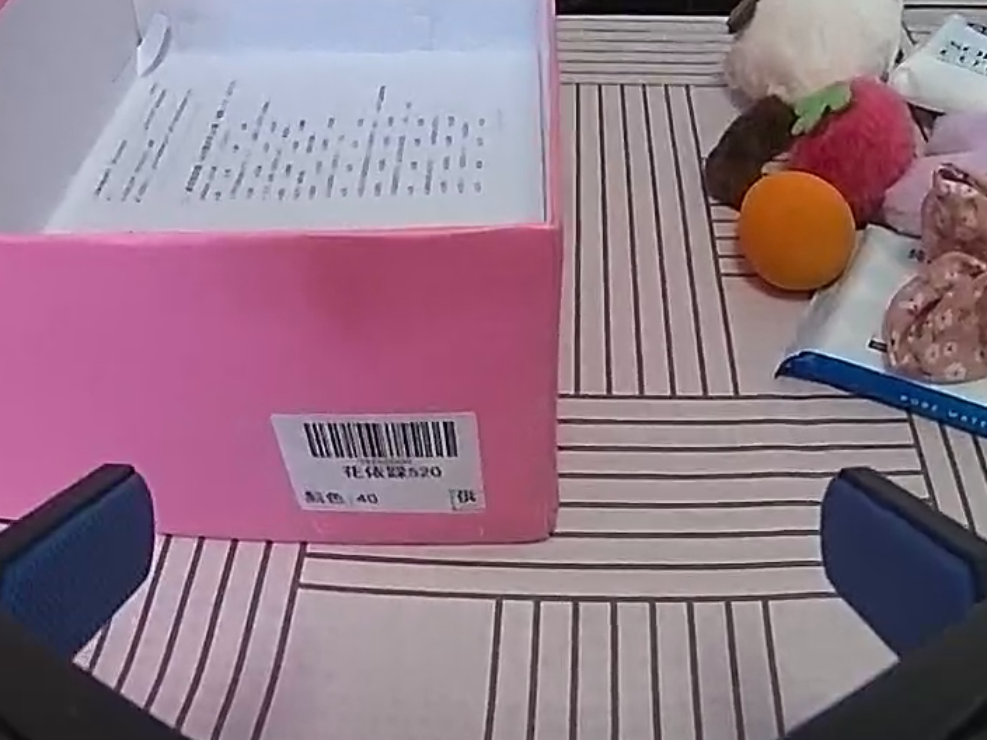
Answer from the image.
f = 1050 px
Prompt: From the point of view of a person staring straight into this camera, is the pink box at pixel (x=209, y=199) toward their right or left?
Response: Right.

Prompt: Would rotating the camera to the left push the white plush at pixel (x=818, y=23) further from the centre of view?
Response: Yes.

Prompt: Which side of centre would the orange ball appear on in a copy of this photo wrongly mirrored left-to-right twice, left or right?
Response: Right.

